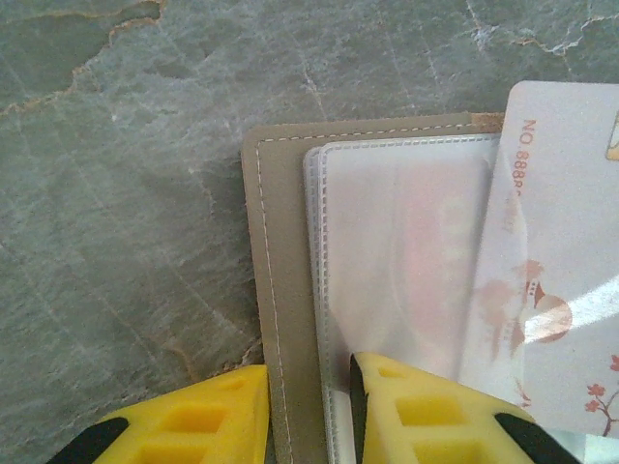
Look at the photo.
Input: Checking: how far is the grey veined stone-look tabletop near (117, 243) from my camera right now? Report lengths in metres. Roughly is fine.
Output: approximately 0.09 metres
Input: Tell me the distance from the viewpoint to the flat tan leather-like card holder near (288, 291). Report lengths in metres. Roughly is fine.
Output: approximately 0.09 metres
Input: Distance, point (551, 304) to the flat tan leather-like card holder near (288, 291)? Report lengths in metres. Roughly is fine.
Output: approximately 0.07 metres
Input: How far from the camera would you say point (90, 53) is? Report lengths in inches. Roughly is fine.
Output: approximately 3 inches
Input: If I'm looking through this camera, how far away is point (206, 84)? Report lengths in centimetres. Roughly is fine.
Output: approximately 9 centimetres
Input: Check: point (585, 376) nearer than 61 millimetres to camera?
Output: no
